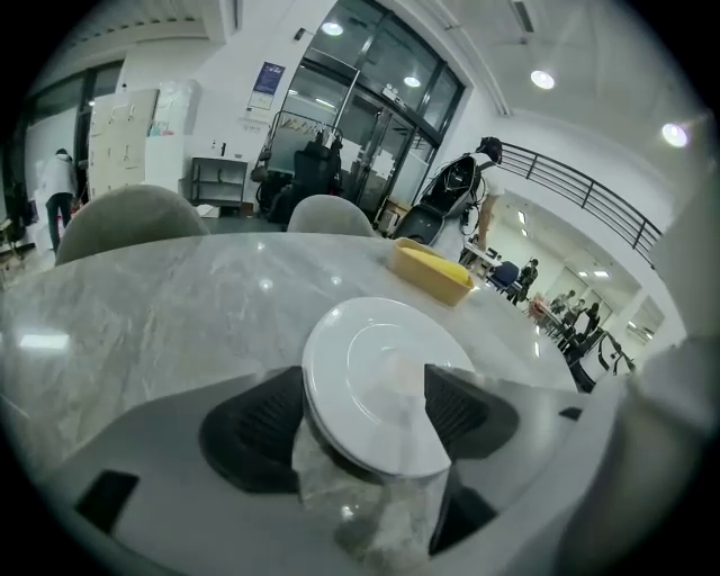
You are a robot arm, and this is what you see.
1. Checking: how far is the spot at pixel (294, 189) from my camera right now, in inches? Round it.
Its depth is about 67 in.
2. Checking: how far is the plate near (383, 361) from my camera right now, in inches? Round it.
Its depth is about 6 in.
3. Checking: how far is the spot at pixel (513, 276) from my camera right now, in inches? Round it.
Its depth is about 93 in.
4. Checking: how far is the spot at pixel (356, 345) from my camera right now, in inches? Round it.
Its depth is about 6 in.
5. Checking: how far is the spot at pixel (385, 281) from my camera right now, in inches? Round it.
Its depth is about 11 in.
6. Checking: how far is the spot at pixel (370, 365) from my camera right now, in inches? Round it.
Its depth is about 5 in.
